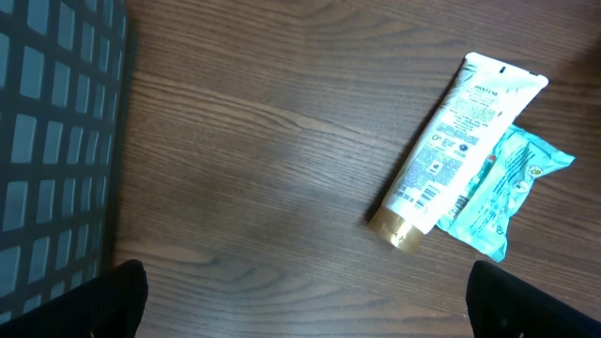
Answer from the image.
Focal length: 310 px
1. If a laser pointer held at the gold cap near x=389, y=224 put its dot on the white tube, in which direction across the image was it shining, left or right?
right
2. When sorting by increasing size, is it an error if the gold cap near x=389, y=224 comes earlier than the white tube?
no
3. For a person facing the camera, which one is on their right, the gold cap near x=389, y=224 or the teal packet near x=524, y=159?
the gold cap
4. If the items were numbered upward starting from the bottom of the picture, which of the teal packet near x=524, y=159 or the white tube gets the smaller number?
the teal packet
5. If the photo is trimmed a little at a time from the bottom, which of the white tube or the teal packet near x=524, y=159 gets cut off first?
the teal packet
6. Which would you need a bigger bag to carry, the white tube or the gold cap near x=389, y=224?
the white tube
